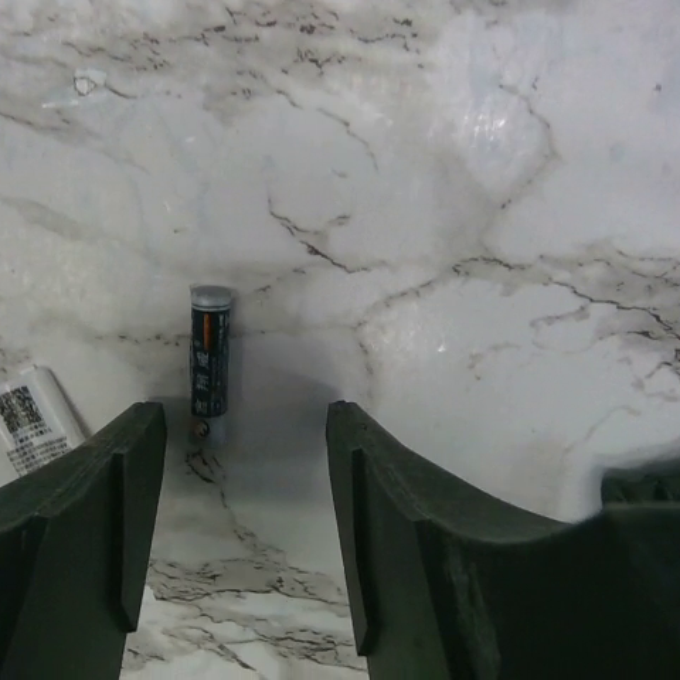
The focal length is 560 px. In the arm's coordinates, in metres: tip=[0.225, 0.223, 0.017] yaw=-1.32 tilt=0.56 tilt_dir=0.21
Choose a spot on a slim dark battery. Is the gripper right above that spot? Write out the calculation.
Slim dark battery: pixel (210, 353)
Going straight down, the gripper lands at: (246, 409)
Gap right in the picture ≈ -0.009 m
Gap up in the picture ≈ 0.019 m
Picture right, in the arm's axes = (cos(yaw), sin(yaw)) = (cos(-1.32), sin(-1.32)) = (0.248, -0.969)
Picture up, in the arm's axes = (-sin(yaw), cos(yaw)) = (0.969, 0.248)
Move = gap right × picture right + gap up × picture up = -0.009 × (0.248, -0.969) + 0.019 × (0.969, 0.248) = (0.016, 0.013) m
Goal = tip + move = (0.225, 0.223) + (0.016, 0.013) = (0.241, 0.236) m
Length of the move = √(0.016² + 0.013²) = 0.021 m
Lined up (within 0.02 m)? 0.021 ≥ 0.02, so no
